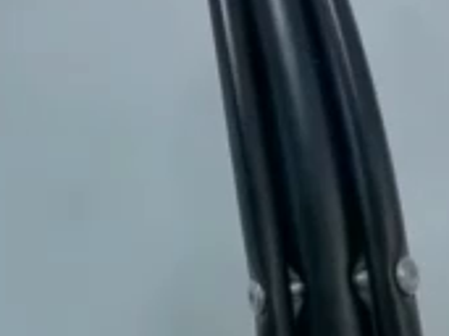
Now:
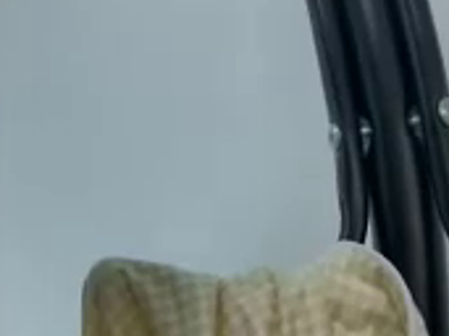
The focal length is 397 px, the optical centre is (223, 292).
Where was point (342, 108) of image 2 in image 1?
[266, 257]
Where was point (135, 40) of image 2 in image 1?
[49, 117]
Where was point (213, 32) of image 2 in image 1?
[130, 117]
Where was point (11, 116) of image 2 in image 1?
out of view
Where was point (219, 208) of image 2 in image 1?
[126, 303]
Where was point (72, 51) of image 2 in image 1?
out of view
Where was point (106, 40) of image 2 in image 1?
[20, 114]
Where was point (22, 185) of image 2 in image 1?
out of view
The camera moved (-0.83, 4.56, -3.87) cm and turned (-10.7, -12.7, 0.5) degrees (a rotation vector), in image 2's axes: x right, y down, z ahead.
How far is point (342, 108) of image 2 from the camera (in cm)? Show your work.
Same point in image 1: (266, 257)
Lens distortion: too large to triangulate
Depth by eye ~ 16.4 cm
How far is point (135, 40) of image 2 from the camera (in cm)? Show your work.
Same point in image 1: (49, 117)
Lens distortion: too large to triangulate
Depth by eye ~ 77.0 cm
